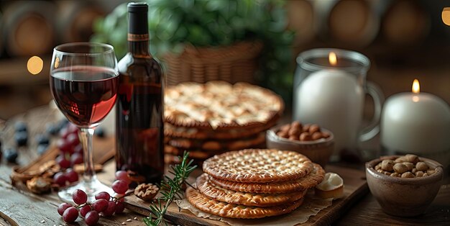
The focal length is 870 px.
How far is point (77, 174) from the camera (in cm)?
118.9
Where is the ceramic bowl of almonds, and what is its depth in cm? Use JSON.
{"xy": [404, 183], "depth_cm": 103.4}
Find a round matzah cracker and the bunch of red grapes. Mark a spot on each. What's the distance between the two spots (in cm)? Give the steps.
Round matzah cracker: pixel (236, 208), depth ~ 101.9 cm
Bunch of red grapes: pixel (68, 155), depth ~ 128.9 cm
Gap in the image plane ~ 25.0 cm
Depth gap = 128.9 - 101.9 = 27.0 cm
Distance = sqrt(gap in the image plane**2 + depth gap**2) = sqrt(25.0**2 + 27.0**2) = 36.8 cm
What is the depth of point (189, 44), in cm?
144.8
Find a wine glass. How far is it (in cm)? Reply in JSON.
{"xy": [84, 98], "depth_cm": 107.5}
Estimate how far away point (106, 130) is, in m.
1.38
